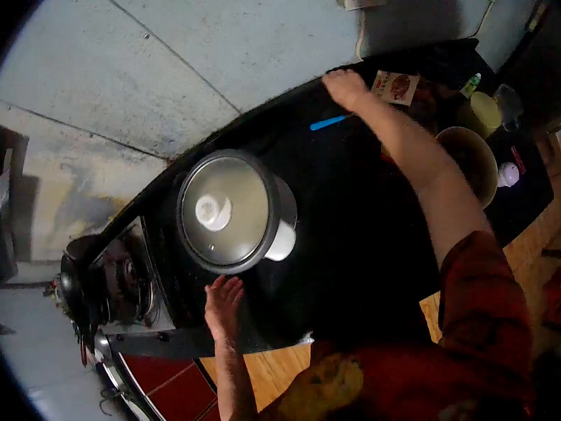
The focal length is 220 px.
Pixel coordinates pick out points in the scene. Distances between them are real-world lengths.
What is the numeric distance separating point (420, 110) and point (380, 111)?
203 mm

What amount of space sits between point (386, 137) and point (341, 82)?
0.16 m

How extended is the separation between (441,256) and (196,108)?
0.49 m

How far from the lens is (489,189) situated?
0.27 m

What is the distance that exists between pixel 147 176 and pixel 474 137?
2.627ft

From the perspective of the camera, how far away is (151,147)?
1.461 ft

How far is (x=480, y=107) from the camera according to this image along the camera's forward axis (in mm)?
277

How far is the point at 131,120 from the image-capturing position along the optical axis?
1.075ft

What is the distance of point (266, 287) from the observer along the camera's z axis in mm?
467

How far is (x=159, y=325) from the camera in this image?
0.48 metres

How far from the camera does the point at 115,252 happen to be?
1.673 feet

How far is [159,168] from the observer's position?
54.0 centimetres

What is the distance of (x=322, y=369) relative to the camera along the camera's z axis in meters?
0.26

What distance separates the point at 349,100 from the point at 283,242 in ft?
0.91

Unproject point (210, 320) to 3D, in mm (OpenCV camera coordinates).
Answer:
(-136, 209, 359)

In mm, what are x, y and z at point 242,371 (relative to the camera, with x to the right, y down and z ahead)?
(-85, 326, 346)

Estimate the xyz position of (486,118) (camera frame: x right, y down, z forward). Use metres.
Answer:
(0.456, -0.209, 0.280)
